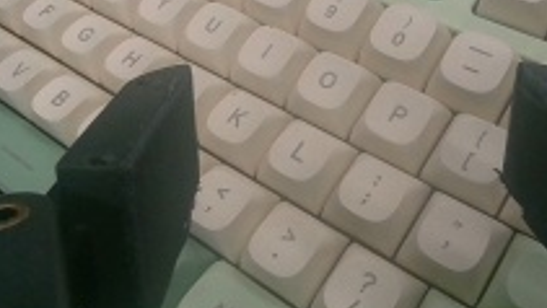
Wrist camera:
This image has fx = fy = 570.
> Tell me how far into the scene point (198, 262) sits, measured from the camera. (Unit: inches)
4.9 in
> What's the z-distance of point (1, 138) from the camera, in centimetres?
15.2 cm
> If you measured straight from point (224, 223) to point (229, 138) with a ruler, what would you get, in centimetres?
2.1 cm
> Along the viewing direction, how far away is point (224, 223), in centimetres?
12.3 cm
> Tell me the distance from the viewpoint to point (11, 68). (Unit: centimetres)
16.1 cm
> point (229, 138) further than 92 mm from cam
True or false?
true
